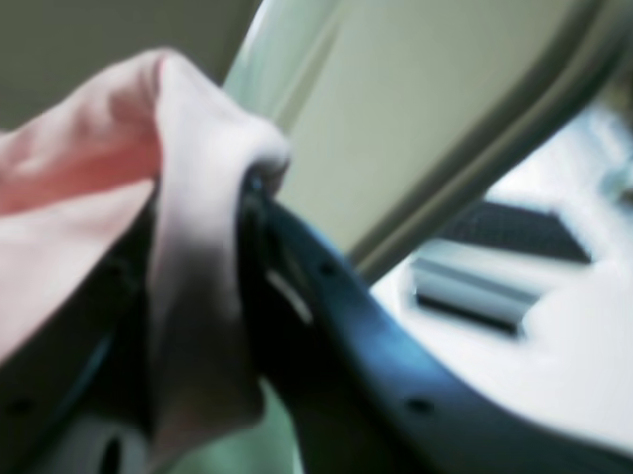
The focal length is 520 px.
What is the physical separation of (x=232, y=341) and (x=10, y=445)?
0.173 feet

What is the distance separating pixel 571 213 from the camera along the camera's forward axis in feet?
3.672

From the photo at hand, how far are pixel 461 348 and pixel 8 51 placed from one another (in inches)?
25.28

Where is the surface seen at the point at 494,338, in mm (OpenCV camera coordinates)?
(237, 139, 767)

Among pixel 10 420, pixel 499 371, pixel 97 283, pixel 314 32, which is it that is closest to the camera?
pixel 10 420

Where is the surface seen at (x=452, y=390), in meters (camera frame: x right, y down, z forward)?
(0.015, 0.018, 0.064)

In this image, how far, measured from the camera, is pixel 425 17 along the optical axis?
313 mm

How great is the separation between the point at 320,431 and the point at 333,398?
1.0 cm

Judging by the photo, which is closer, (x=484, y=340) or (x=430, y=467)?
(x=430, y=467)

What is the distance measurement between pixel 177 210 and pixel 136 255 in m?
0.014

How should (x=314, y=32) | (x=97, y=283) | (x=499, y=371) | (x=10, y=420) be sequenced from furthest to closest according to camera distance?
(x=499, y=371) > (x=314, y=32) > (x=97, y=283) > (x=10, y=420)

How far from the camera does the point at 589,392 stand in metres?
0.804

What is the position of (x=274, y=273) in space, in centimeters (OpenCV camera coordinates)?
(-0.7, 0.6, 8.6)

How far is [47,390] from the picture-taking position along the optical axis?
0.056 m

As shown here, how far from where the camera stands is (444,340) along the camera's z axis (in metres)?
0.708

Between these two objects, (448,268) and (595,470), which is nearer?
(595,470)

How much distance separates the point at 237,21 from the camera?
16.93 inches

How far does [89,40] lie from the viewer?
0.454 metres

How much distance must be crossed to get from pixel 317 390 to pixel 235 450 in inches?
16.82

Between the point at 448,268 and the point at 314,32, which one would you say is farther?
the point at 448,268

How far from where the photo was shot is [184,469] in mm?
428

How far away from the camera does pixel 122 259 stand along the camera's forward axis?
82 millimetres

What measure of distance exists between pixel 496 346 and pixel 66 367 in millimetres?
760
